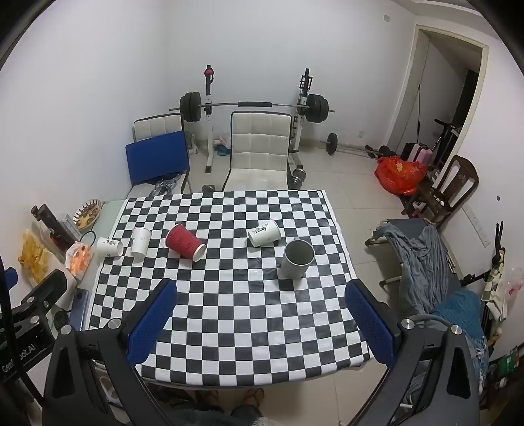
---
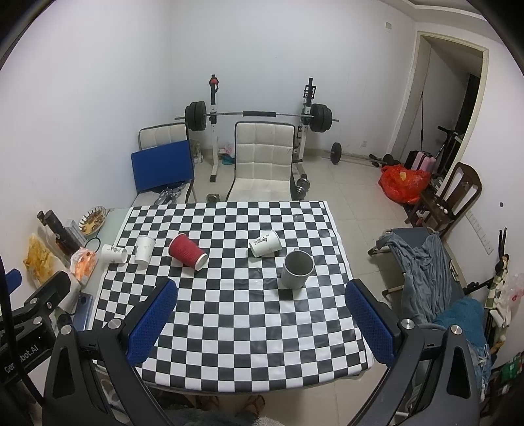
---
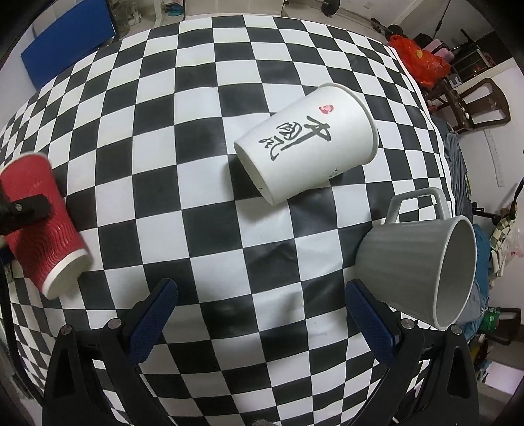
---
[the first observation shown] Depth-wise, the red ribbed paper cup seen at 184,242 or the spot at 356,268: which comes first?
the red ribbed paper cup seen at 184,242
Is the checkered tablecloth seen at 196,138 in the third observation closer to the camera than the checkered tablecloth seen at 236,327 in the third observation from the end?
yep
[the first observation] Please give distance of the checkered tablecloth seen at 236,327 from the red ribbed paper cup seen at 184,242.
29 centimeters
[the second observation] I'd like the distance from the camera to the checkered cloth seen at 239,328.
51 centimeters
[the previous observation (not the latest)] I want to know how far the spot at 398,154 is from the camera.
260 centimeters
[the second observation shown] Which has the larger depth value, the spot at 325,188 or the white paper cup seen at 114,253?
the spot at 325,188
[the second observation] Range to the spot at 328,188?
217 centimeters
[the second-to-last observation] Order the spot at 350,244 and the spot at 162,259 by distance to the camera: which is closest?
the spot at 162,259
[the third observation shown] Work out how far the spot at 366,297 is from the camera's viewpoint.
9 centimeters
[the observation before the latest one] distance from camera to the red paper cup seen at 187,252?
60 centimeters
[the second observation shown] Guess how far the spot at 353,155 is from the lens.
270 centimeters
